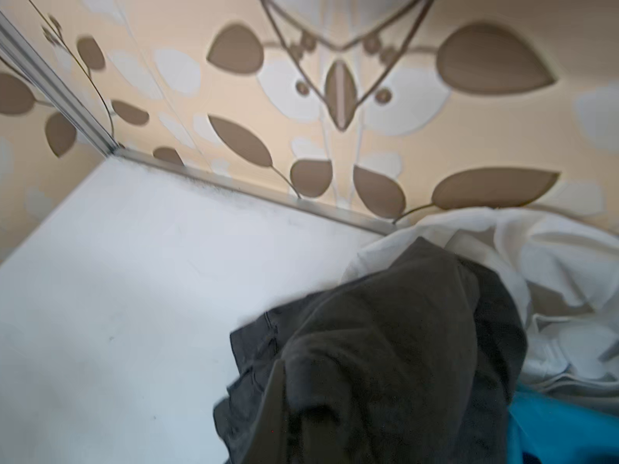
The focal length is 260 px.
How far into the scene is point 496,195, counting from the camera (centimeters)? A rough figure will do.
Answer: 29
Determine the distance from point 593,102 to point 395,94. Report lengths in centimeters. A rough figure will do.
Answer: 14
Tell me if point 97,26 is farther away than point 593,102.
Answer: Yes
